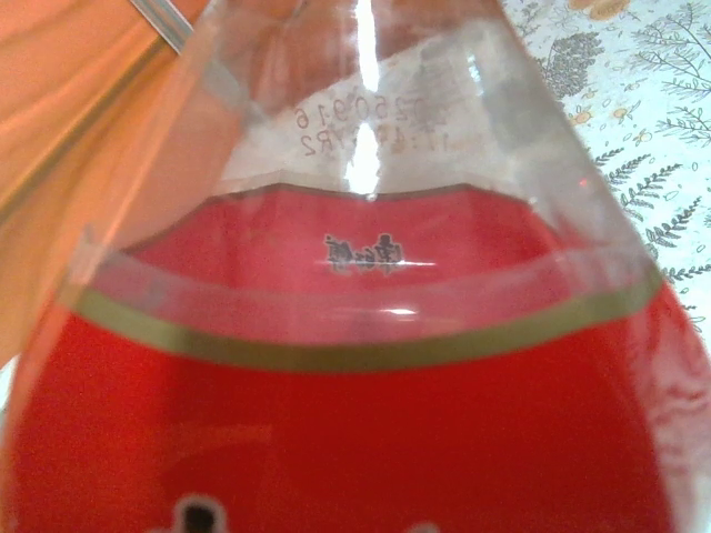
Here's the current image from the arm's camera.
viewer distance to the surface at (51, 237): 55.0 centimetres
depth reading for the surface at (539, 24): 42.2 centimetres
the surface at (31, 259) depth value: 52.8 centimetres
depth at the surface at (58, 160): 57.0 centimetres
